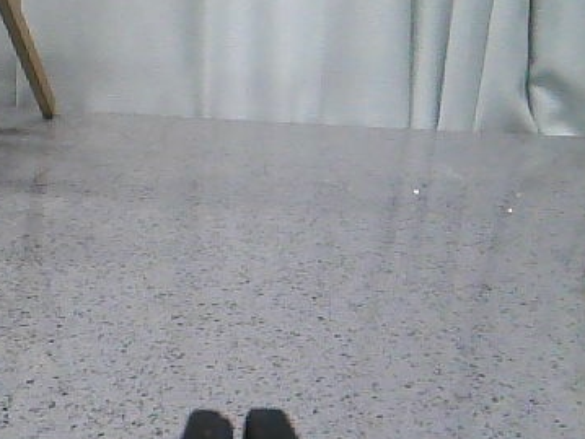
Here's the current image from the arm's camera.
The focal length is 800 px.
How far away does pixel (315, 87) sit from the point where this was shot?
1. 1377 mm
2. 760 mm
2. 760 mm
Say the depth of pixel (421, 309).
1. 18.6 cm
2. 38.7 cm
2. 38.7 cm
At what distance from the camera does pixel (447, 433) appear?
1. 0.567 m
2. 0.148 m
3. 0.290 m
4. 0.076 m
3. 0.290 m
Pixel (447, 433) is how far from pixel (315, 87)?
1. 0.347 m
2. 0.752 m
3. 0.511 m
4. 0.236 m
3. 0.511 m
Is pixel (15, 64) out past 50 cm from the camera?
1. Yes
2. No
1. Yes
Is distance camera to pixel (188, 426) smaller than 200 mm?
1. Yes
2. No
1. Yes
